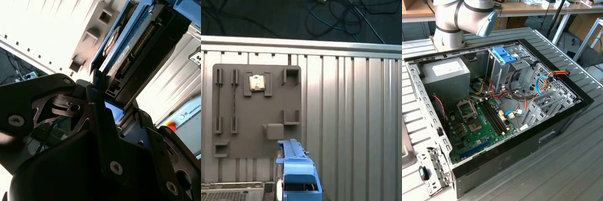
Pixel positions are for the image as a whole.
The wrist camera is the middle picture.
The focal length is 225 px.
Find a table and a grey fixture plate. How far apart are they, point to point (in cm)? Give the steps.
Table: at (370, 111), depth ~ 56.7 cm
Grey fixture plate: at (257, 111), depth ~ 52.7 cm
Offset across the image ~ 28.2 cm
Depth offset = 56.7 - 52.7 = 4.0 cm
Straight-line distance = sqrt(offset across the image**2 + depth offset**2) = sqrt(28.2**2 + 4.0**2) = 28.5 cm
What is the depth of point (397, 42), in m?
1.499
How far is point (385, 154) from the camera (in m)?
0.566
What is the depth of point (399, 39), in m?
1.500
